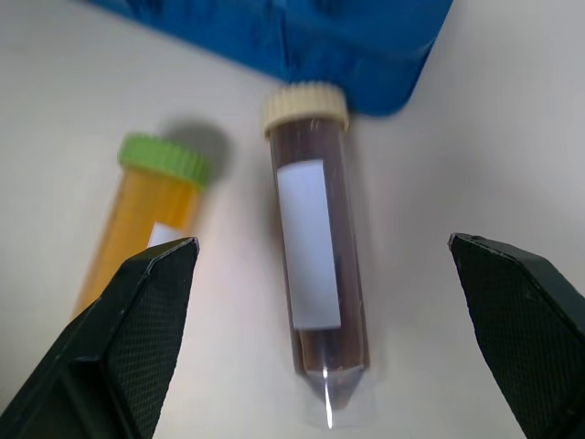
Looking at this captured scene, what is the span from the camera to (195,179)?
137 millimetres

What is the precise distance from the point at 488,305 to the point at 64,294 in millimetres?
150

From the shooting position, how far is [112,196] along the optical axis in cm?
15.2

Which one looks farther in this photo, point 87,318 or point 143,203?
point 143,203

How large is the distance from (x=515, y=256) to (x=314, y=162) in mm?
73

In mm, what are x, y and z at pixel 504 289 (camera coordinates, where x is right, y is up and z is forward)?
(46, -16, 76)

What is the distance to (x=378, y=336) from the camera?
13.8 centimetres

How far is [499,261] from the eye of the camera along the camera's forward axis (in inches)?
3.04

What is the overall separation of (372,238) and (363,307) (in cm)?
3.1

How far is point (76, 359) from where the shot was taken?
0.179ft

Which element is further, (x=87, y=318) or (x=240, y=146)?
(x=240, y=146)

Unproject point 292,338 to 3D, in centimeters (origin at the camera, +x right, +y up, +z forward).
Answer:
(0.2, -4.4, 13.0)

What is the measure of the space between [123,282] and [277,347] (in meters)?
0.087

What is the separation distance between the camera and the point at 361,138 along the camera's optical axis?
0.158 meters

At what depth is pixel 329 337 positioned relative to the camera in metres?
0.122

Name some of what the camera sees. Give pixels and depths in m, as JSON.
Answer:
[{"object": "brown tube", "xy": [316, 247], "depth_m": 0.126}]

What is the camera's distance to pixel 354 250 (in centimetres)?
13.3
